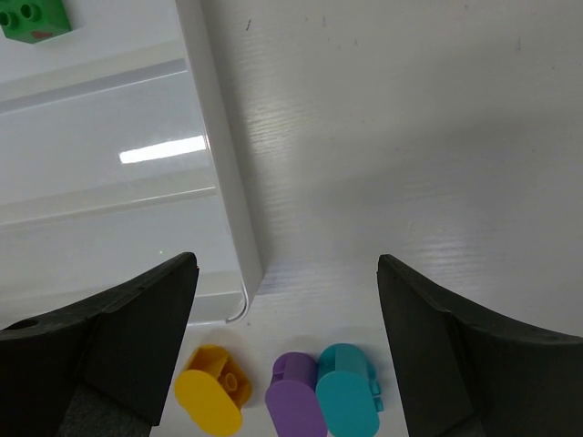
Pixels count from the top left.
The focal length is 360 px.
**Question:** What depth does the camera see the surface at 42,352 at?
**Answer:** Its depth is about 6.1 cm.

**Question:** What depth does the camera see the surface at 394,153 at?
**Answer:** Its depth is about 22.9 cm.

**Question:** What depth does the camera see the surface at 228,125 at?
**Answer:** Its depth is about 23.4 cm.

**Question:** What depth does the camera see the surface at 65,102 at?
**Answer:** Its depth is about 24.2 cm.

